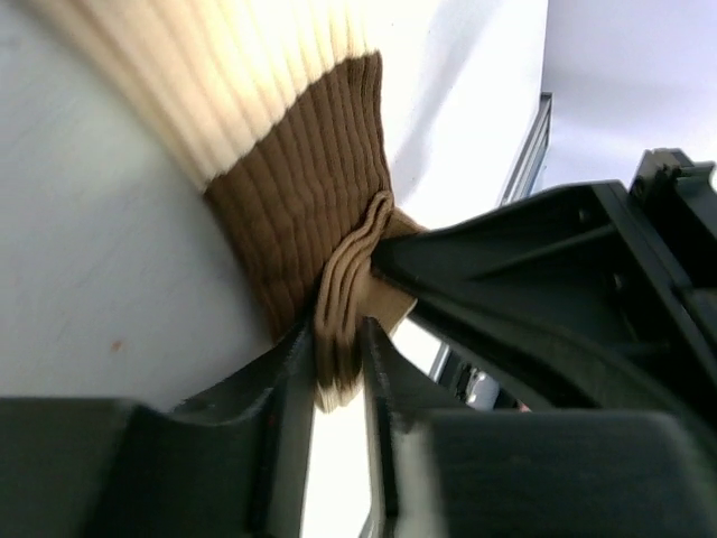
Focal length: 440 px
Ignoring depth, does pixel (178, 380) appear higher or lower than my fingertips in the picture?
In the picture, pixel (178, 380) appears lower than the fingertips.
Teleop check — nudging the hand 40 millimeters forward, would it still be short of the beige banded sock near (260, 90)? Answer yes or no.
No.
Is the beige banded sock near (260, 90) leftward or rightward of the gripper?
My answer: left.
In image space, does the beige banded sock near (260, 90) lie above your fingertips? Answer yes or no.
Yes.
